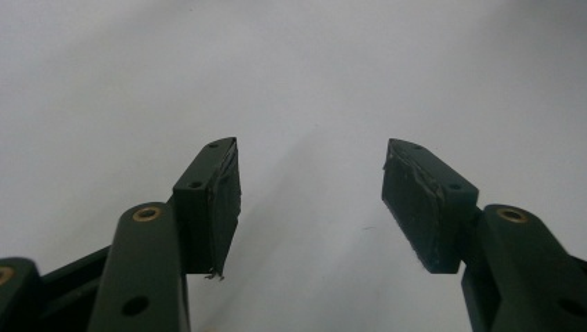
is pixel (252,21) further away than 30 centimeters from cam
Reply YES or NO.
NO
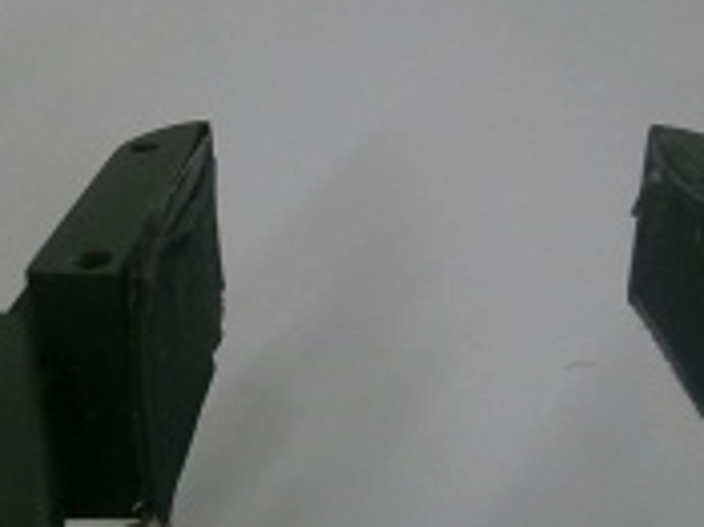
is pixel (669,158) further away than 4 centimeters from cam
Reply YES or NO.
YES
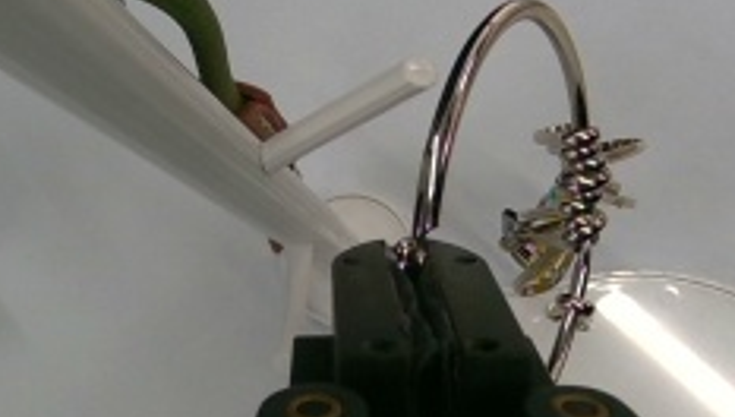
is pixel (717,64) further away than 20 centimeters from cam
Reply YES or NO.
YES
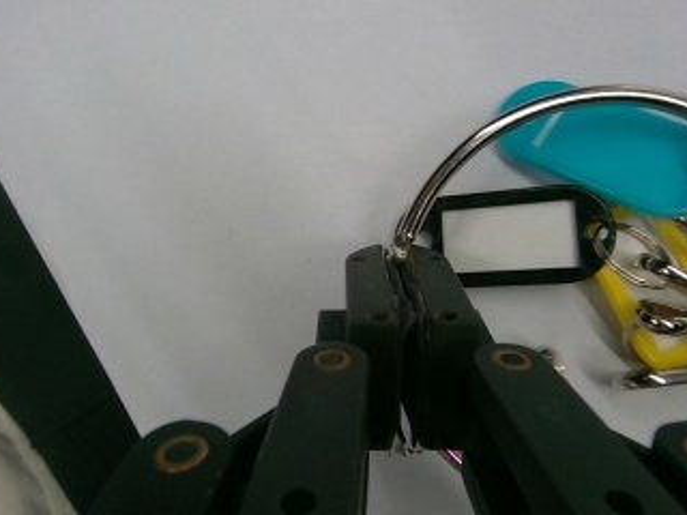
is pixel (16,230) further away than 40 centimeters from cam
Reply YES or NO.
NO
